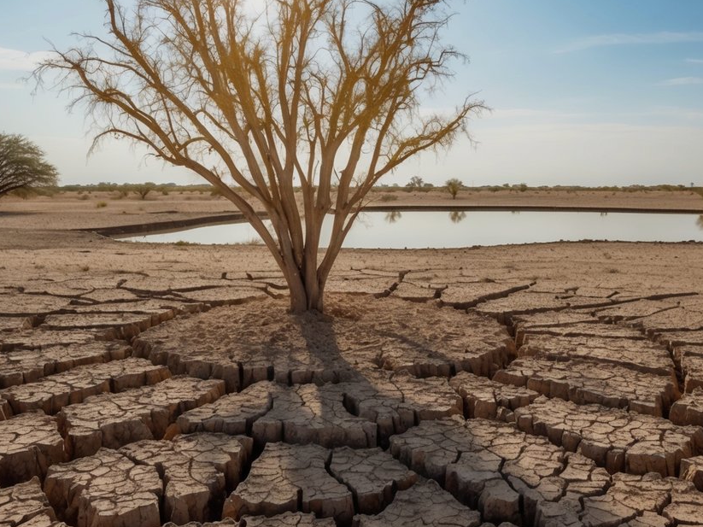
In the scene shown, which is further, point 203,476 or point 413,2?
point 413,2

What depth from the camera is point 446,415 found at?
347cm

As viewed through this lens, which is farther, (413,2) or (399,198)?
(399,198)

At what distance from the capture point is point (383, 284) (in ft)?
23.8

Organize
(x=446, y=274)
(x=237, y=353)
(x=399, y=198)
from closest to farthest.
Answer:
(x=237, y=353)
(x=446, y=274)
(x=399, y=198)

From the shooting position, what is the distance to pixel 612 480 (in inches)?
109

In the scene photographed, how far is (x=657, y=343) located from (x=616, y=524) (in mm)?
2626

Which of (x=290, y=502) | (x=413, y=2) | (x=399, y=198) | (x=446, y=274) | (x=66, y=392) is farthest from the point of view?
(x=399, y=198)

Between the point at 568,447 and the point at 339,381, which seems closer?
the point at 568,447

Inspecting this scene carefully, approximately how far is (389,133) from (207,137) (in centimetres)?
163

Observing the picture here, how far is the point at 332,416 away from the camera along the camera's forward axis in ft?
11.3

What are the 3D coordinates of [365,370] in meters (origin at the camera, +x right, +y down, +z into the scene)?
(0.09, 0.70, 4.19)

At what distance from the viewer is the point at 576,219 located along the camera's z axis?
22275 millimetres

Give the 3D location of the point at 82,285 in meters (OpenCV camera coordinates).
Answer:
(-2.84, 0.23, 6.85)

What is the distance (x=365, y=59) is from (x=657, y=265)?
20.3 ft

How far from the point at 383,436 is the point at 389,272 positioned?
5104mm

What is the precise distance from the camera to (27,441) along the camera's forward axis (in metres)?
3.10

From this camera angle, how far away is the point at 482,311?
579cm

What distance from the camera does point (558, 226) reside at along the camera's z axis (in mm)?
19512

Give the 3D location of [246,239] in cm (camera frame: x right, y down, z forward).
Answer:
(-255, -60, 1552)

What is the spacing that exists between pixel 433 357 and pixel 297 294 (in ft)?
5.60

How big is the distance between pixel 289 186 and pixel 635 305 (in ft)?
11.3

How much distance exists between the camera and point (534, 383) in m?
3.88
